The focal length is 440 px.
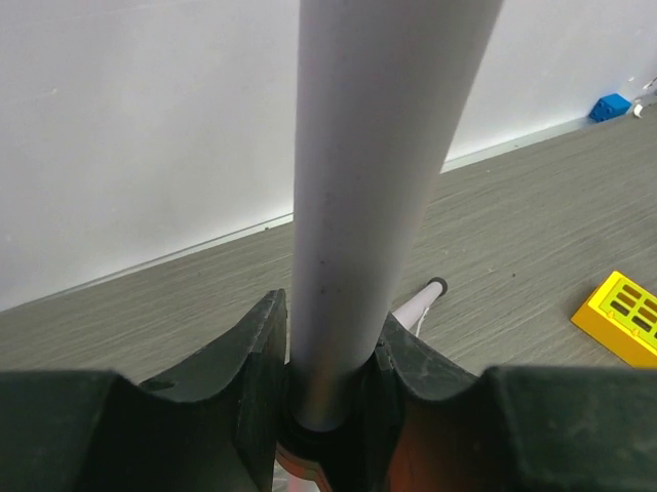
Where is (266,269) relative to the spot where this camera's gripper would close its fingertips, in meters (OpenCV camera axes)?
(-0.060, 0.005, 0.303)

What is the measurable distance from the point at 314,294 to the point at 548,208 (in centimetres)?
54.3

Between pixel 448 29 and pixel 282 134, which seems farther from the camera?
pixel 282 134

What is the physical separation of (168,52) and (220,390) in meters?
0.323

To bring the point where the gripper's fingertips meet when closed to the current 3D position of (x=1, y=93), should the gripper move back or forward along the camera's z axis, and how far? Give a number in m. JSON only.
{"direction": "forward", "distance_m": 0.140}

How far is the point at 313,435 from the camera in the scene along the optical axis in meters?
0.117

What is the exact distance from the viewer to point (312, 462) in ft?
0.385

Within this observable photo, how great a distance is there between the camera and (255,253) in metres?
0.462

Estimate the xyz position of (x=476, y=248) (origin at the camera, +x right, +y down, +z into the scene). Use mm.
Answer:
(165, 3, 493)

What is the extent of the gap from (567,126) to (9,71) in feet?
2.293

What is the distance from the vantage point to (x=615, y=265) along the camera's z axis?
1.619ft

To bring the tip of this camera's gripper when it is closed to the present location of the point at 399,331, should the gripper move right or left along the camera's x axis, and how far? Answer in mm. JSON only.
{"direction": "right", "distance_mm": 21}

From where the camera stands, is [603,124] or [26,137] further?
[603,124]

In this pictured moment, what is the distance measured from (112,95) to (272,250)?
20.9 centimetres

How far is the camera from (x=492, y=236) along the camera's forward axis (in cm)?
50.5

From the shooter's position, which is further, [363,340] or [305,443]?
[305,443]

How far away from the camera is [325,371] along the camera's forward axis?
93 millimetres

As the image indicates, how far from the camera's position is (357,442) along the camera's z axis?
11.6 centimetres

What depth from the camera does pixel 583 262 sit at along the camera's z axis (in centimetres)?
49.2

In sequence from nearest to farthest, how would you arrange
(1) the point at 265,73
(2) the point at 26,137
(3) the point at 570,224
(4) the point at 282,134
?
(2) the point at 26,137 < (1) the point at 265,73 < (4) the point at 282,134 < (3) the point at 570,224

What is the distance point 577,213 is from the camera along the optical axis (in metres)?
0.541

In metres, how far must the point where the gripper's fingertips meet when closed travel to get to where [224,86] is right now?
0.274

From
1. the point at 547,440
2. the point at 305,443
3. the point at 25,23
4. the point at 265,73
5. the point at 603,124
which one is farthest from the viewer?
the point at 603,124

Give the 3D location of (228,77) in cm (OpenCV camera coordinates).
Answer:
(-8.2, -13.8, 36.0)

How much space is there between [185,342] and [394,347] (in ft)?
1.113

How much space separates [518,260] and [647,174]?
0.277 metres

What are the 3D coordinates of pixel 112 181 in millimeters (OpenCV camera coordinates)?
(-184, -55, 375)
